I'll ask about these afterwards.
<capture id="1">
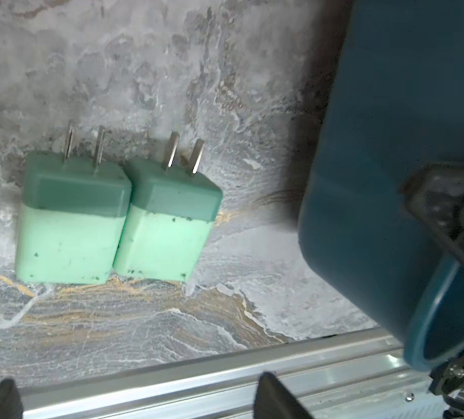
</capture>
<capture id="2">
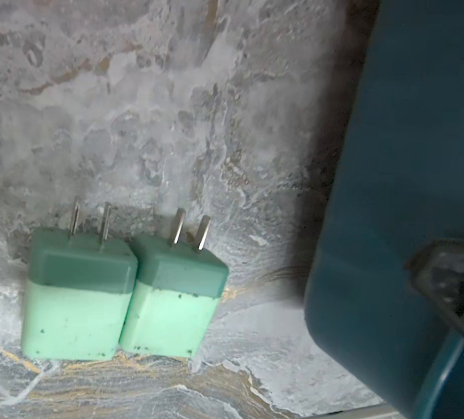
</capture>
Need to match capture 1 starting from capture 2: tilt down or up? Down.
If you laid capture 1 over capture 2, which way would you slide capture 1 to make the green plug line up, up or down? Down.
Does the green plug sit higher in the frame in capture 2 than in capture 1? No.
